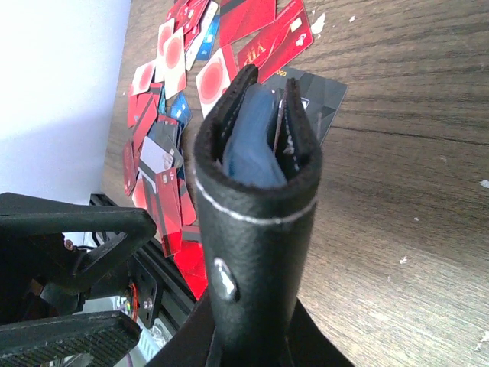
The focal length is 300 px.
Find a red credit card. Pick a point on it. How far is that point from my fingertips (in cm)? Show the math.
Where the fingertips would meet: at (247, 291), depth: about 9.5 cm
Red credit card: at (170, 219), depth: about 38.0 cm
Ahead = object depth - fingertip depth = 38.0 - 9.5 = 28.5 cm
Right of the fingertips: about -9.4 cm
Down from the fingertips: about 1.2 cm
Total distance = sqrt(ahead^2 + right^2 + down^2) = sqrt(28.5^2 + (-9.4)^2 + 1.2^2) = 30.0 cm
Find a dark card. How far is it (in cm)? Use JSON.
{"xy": [322, 93], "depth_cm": 22.8}
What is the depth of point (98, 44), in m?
0.626
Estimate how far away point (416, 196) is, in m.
0.172
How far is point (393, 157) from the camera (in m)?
0.184
